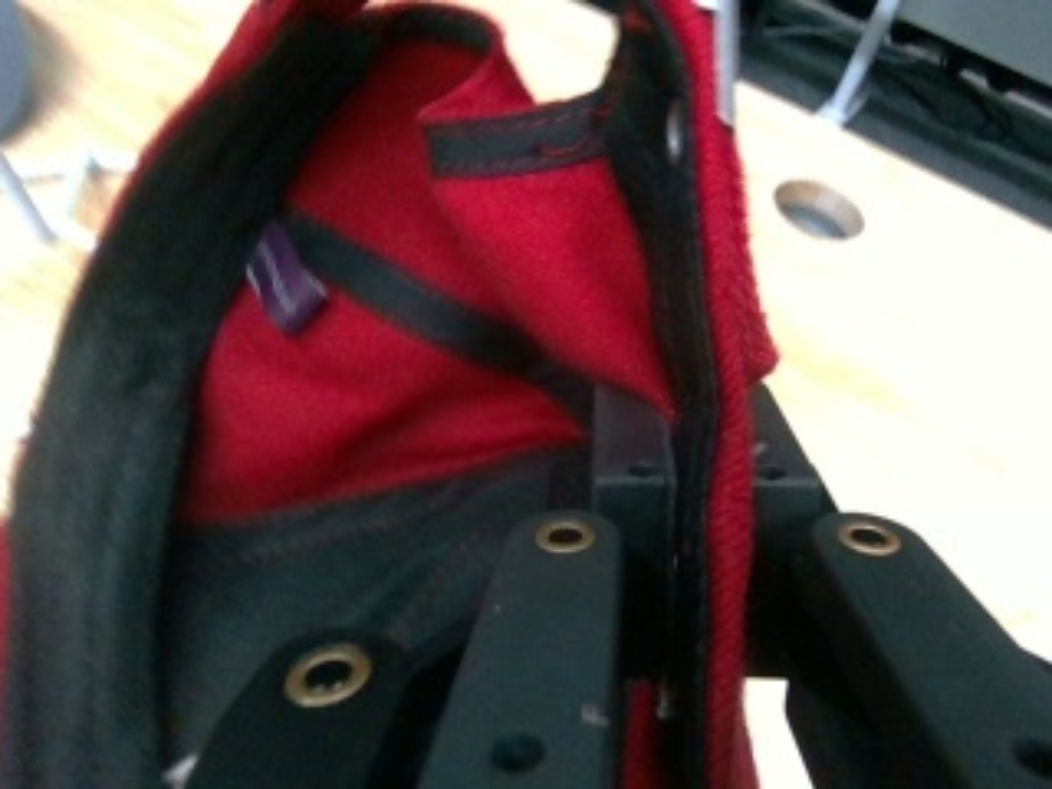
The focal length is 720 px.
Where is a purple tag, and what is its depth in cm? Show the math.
Position in the image: (290, 281)
Opposite edges: (258, 248), (308, 317)
Size in pixels = √((308 - 258)² + (317 - 248)²) = 85 px
Real size ≈ 2.1 cm
Distance from the camera = focal length · real size / size in pixels = 720 · 2.1 / 85 = 17.8 cm
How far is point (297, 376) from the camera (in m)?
0.178
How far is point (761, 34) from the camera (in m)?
1.805
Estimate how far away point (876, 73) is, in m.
1.810
